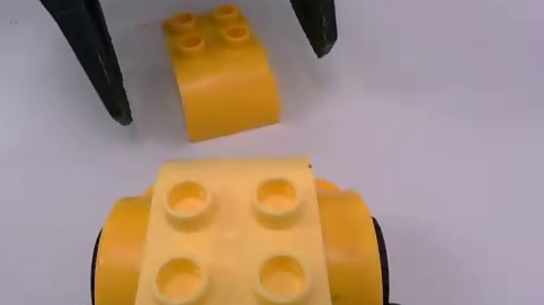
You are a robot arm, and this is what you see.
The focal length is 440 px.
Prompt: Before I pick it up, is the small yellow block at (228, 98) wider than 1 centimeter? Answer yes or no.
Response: Yes

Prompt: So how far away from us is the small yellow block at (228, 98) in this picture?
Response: That's 15.0 centimeters.

